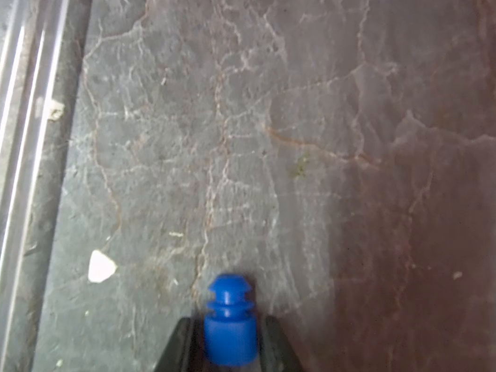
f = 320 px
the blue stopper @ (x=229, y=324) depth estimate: 88 mm.
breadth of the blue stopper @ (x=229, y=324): 14 mm.
